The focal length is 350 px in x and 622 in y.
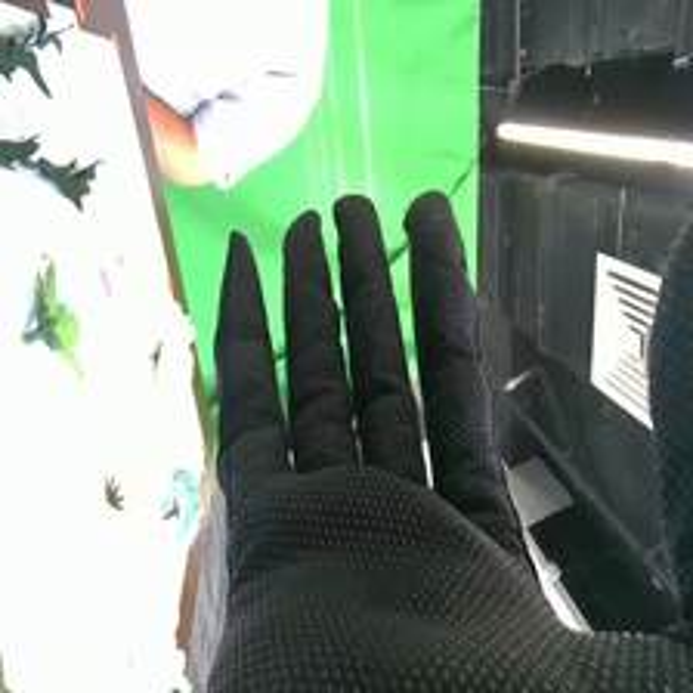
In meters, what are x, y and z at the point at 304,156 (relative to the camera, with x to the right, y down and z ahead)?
(-0.162, -0.377, 1.248)

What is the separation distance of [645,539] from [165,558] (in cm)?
241.2

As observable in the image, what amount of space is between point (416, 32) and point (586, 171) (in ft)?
3.258

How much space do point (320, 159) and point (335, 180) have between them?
7.2cm

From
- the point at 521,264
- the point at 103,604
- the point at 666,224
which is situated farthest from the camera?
the point at 521,264

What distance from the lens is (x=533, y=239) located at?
6.335ft

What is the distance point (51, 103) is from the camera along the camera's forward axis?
24.2 cm

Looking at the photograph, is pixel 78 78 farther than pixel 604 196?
No

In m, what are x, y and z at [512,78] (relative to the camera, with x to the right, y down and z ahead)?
(0.898, -0.827, 1.927)

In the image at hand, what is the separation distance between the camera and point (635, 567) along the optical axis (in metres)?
2.226

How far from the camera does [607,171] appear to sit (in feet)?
5.059

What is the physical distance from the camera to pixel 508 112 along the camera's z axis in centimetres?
198.2

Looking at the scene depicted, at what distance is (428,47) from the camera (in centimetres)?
122.7

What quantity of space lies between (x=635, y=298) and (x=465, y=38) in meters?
0.978

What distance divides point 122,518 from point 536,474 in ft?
10.196

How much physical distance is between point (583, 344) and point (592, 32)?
80.7 centimetres

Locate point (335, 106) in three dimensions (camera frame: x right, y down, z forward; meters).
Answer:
(-0.051, -0.468, 1.225)

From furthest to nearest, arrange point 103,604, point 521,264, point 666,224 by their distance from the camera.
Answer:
point 521,264 → point 666,224 → point 103,604

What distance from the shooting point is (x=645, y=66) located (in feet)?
4.453

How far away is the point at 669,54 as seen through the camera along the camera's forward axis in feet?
4.203

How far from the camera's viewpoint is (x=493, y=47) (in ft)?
6.614

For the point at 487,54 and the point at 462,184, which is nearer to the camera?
the point at 462,184

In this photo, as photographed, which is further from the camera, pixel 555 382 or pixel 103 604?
pixel 555 382
